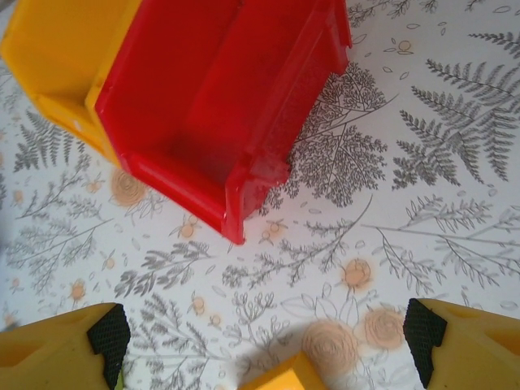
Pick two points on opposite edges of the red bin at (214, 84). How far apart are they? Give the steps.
Real size ≈ 13.0 cm
Opposite edges: (126, 35), (299, 127)
Size in the image = √((299 − 126)² + (127 − 35)²) = 196 px
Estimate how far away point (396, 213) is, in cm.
21.4
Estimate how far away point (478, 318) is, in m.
0.075
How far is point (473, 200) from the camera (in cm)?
19.9
